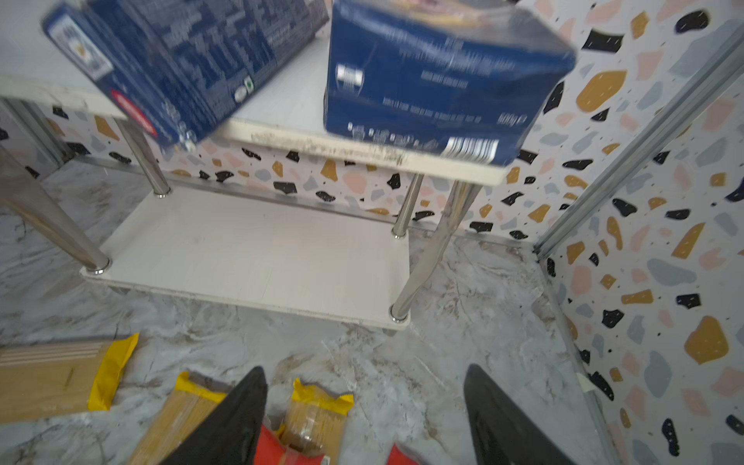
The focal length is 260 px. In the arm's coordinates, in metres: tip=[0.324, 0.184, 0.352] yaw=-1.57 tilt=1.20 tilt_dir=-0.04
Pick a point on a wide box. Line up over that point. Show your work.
Wide box: pixel (445, 74)
Going straight down, the gripper lands at: (338, 453)
Error right in the image ≈ 0.040 m
Error up in the image ≈ 0.127 m
Image right, in the arm's axes = (cos(yaw), sin(yaw)) = (cos(-1.57), sin(-1.57)) = (0.001, -1.000)
Image up, in the arm's axes = (-sin(yaw), cos(yaw)) = (1.000, 0.001)
Move = error right × image right + error up × image up = 0.040 × (0.001, -1.000) + 0.127 × (1.000, 0.001) = (0.127, -0.040) m
Target = tip + move = (0.324, 0.184) + (0.127, -0.040) = (0.451, 0.144) m
Length of the move = √(0.127² + (-0.040)²) = 0.133 m
Lined up before moving (within 0.02 m)? 0.133 ≥ 0.02, so no
